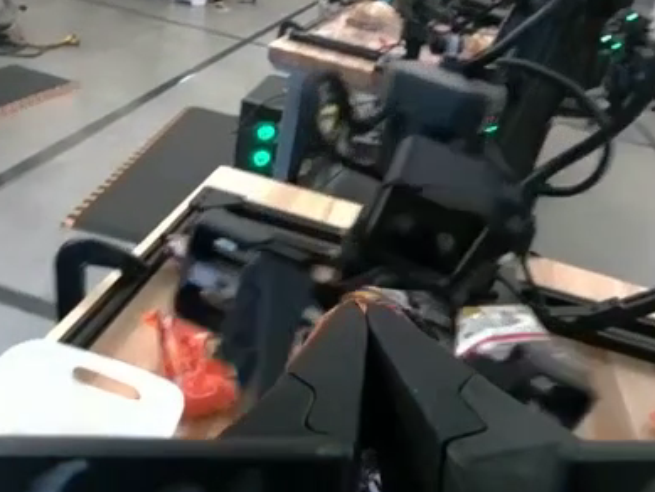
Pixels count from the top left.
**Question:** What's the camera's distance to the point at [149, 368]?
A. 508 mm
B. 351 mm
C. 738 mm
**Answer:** A. 508 mm

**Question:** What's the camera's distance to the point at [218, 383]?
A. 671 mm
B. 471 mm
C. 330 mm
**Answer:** B. 471 mm

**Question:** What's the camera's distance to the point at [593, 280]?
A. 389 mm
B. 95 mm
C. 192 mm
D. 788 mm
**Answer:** D. 788 mm

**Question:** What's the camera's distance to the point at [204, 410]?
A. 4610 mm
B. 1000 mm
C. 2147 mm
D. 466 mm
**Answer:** D. 466 mm

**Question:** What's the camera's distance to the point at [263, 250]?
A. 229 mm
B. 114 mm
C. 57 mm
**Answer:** A. 229 mm

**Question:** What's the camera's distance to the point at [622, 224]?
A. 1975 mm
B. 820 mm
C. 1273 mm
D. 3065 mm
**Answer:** D. 3065 mm

